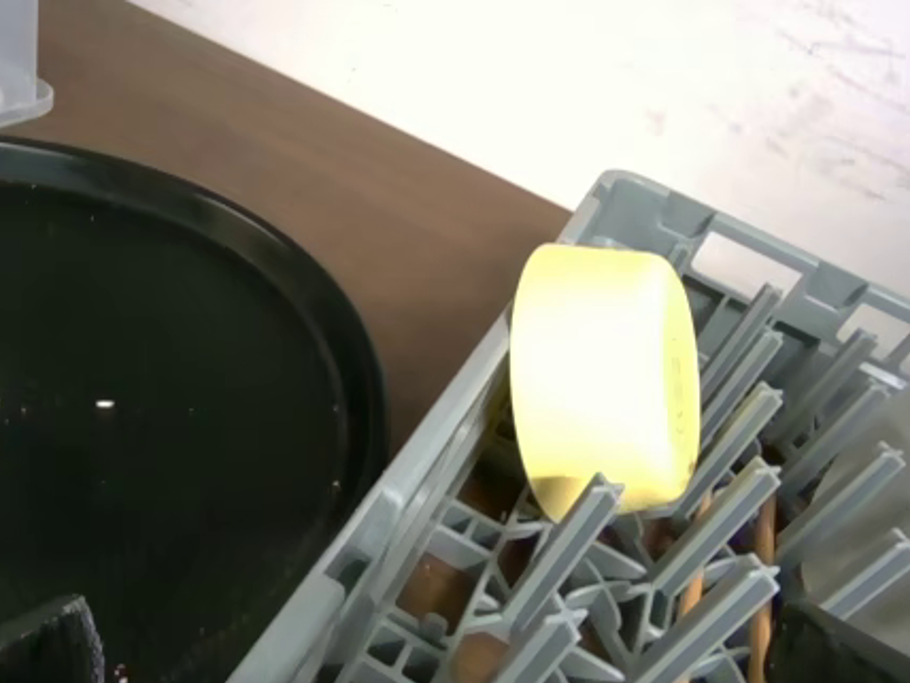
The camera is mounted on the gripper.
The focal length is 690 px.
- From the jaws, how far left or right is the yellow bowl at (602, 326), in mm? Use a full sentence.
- The side-to-side move that centers the gripper on the yellow bowl at (602, 326) is 62 mm to the right.
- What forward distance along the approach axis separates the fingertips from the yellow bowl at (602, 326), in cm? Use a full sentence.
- Looking down the gripper's axis, the fingertips are behind the yellow bowl at (602, 326) by 15.6 cm.
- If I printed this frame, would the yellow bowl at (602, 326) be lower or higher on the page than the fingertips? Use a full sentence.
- In the frame, the yellow bowl at (602, 326) appears higher than the fingertips.
